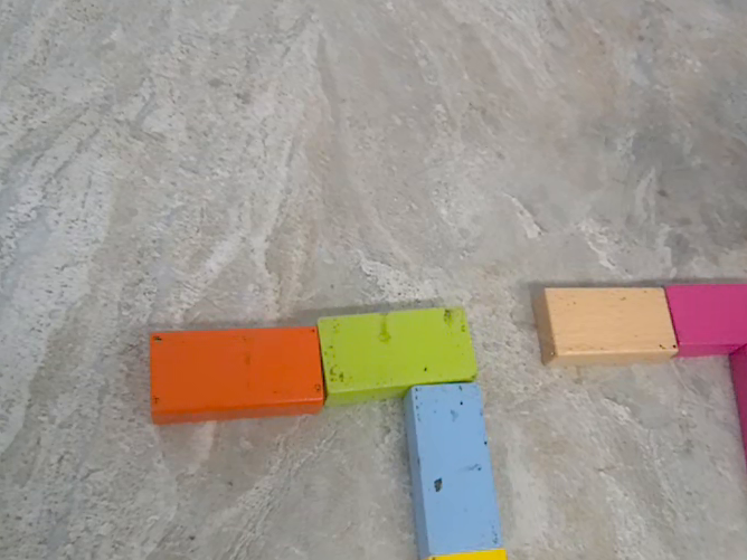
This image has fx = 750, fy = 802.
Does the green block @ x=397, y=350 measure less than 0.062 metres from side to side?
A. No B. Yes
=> B
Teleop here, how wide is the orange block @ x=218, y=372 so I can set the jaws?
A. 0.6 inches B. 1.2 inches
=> B
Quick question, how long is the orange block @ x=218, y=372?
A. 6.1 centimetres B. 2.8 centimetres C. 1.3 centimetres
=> A
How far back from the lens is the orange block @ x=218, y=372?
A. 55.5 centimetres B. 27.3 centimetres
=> B
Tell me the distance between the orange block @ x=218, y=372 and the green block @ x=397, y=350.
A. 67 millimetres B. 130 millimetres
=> A
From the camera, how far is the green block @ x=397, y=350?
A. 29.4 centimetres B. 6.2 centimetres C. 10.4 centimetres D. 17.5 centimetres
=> A
